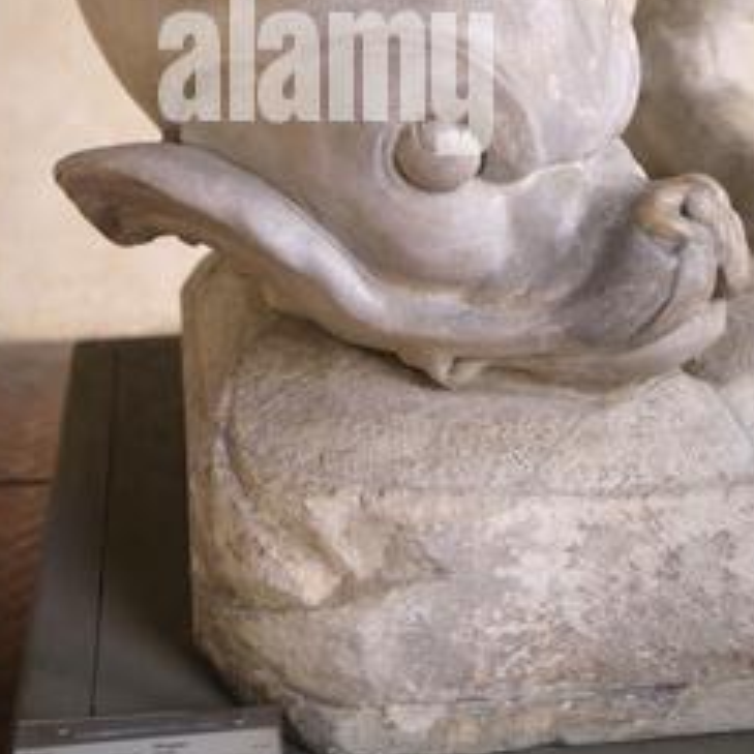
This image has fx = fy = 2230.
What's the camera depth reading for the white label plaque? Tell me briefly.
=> The camera is separated from the white label plaque by 4.9 feet.
